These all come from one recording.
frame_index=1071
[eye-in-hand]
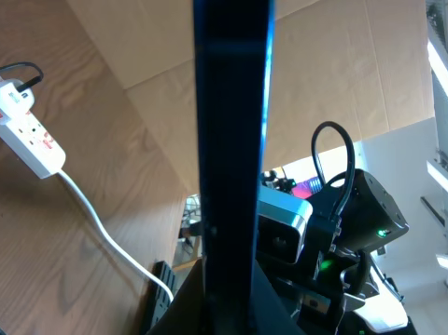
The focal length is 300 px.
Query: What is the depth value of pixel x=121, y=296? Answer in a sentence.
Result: It's roughly 57.4 cm from the lens.
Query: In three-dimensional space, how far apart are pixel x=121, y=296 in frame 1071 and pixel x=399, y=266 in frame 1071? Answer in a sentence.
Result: They're about 499.2 cm apart.
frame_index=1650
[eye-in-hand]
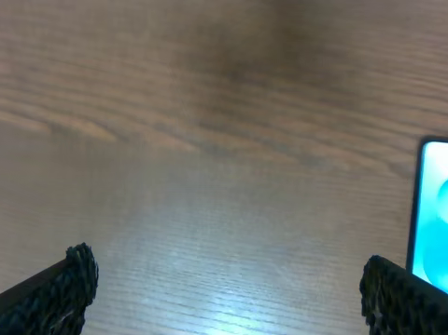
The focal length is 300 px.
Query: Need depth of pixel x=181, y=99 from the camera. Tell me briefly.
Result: 27.2 cm from the camera.
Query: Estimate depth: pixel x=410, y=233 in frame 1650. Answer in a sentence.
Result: I'd estimate 26.4 cm.
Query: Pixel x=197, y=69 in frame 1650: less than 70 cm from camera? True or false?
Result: True
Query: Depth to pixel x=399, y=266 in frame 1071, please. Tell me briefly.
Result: About 448.1 cm from the camera.
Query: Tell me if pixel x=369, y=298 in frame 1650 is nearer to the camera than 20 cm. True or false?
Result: True
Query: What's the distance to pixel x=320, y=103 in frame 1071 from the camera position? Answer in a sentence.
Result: I'd say 84.5 cm.
